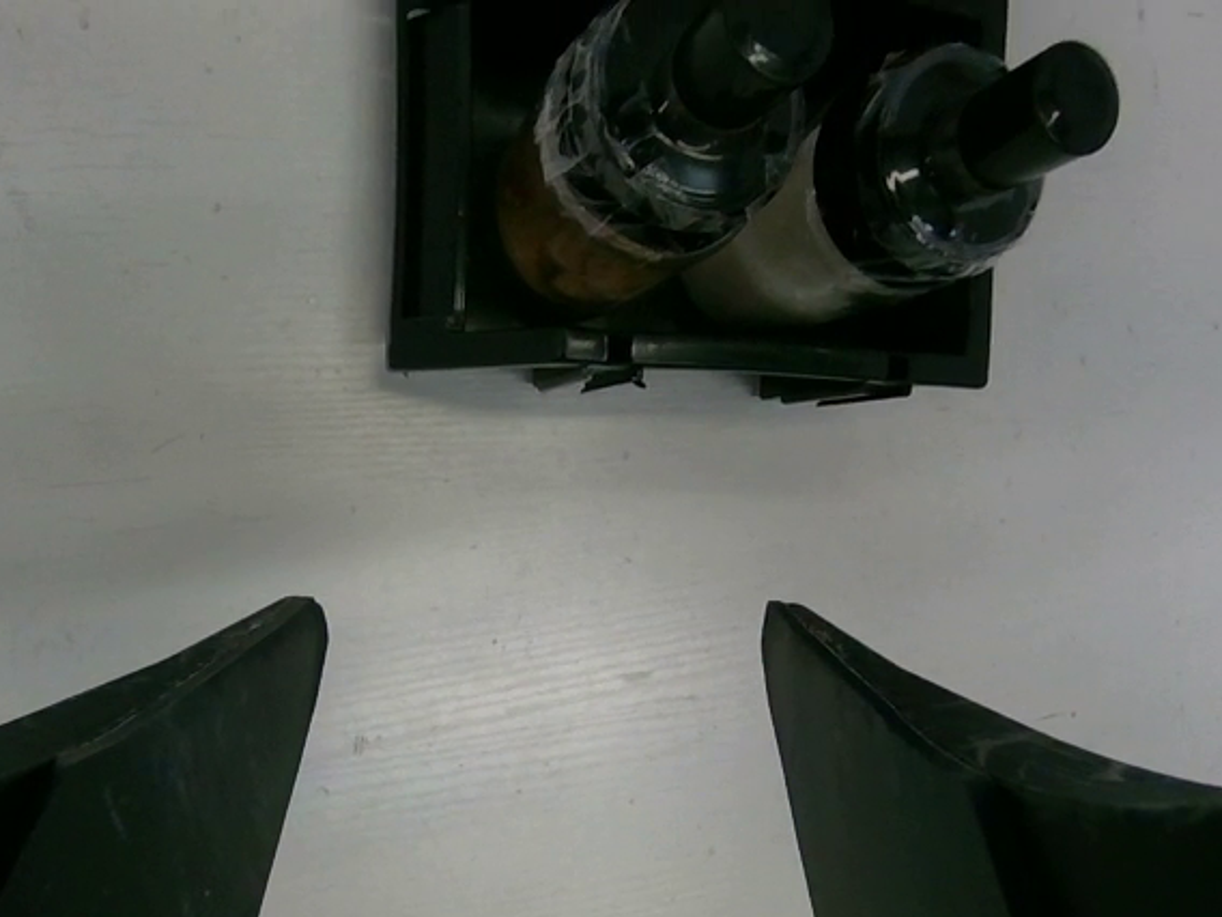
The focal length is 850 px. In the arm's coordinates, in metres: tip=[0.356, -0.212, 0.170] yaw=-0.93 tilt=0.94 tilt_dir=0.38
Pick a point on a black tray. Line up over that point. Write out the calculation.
Black tray: at (452, 33)
Where the gripper would land: (412, 575)
Offset right in the picture ≈ 0.004 m
Offset up in the picture ≈ 0.161 m
Picture right, in the arm's axes = (cos(yaw), sin(yaw)) = (cos(-0.93), sin(-0.93)) = (0.598, -0.802)
Picture up, in the arm's axes = (-sin(yaw), cos(yaw)) = (0.802, 0.598)
Move = offset right × picture right + offset up × picture up = 0.004 × (0.598, -0.802) + 0.161 × (0.802, 0.598) = (0.132, 0.093) m
Target = tip + move = (0.356, -0.212) + (0.132, 0.093) = (0.488, -0.119) m
Distance to move = √(0.132² + 0.093²) = 0.161 m
Lined up already (within 0.02 m)? 0.161 ≥ 0.02, so no
